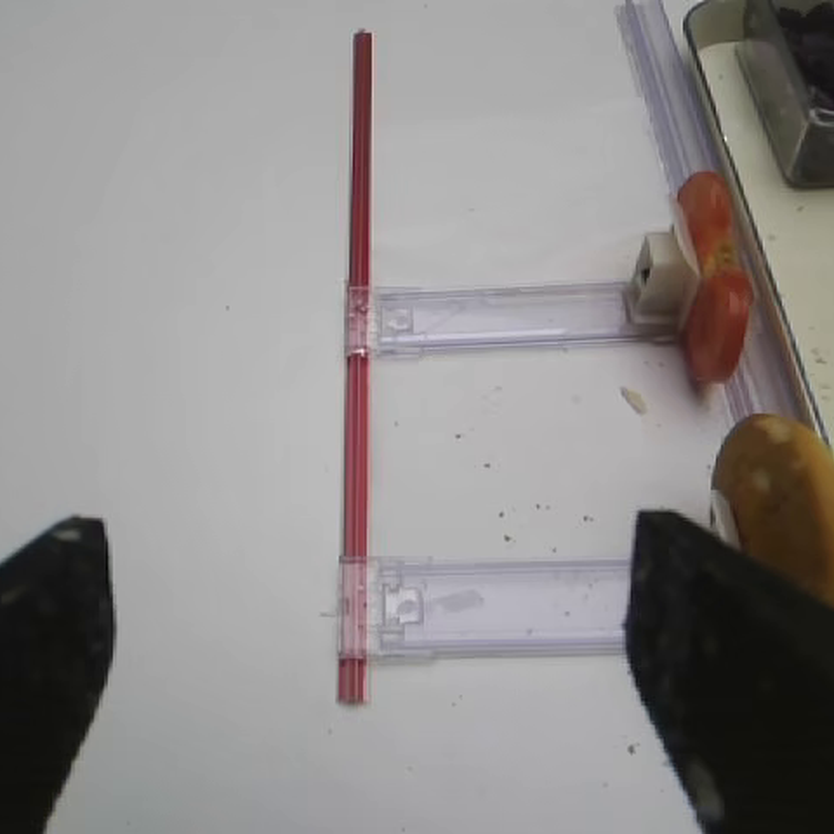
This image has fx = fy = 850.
Is the separation between the tomato slice at (x=716, y=325) and the tool tip below 300 mm?
a) No
b) Yes
=> b) Yes
